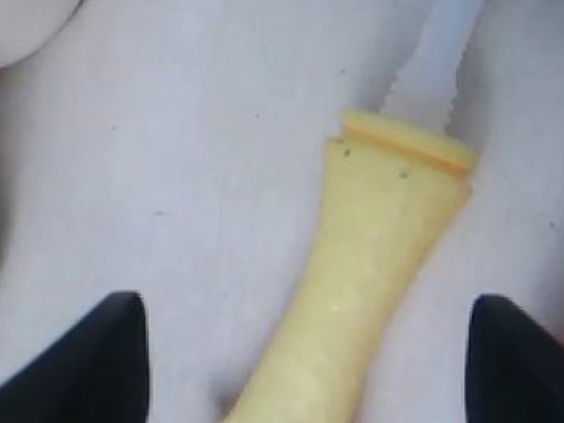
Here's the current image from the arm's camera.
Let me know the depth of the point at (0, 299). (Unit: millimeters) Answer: 252mm.
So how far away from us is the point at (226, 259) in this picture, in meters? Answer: 0.227m.
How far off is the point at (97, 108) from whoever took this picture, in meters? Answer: 0.249m.
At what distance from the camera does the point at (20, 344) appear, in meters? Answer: 0.248m.
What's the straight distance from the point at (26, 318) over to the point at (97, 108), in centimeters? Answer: 7.1cm.
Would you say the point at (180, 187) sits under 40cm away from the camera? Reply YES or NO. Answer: YES.
